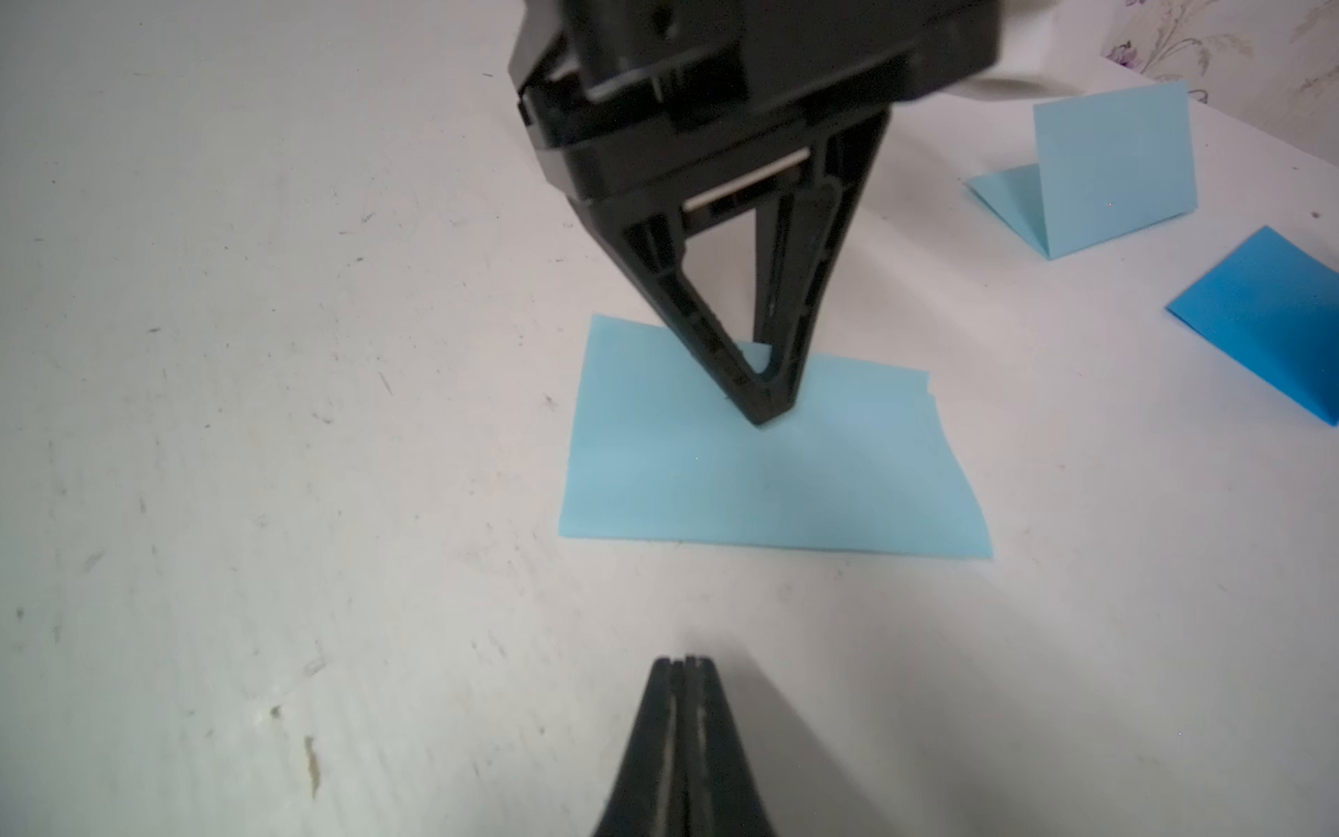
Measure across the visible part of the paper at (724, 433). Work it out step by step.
Actual span ≈ 12.1 cm
Opposite edges: (573, 425), (949, 446)
Apparent span = √((949 - 573)² + (446 - 425)²) = 377 px
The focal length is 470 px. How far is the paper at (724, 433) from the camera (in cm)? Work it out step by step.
Depth = focal length × actual span / apparent span = 470 × 12.1 / 377 = 15.1 cm
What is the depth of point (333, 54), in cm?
24.3
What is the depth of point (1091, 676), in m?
0.120
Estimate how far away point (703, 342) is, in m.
0.122
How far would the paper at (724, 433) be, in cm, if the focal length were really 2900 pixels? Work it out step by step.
Depth = focal length × actual span / apparent span = 2900 × 12.1 / 377 = 93.1 cm
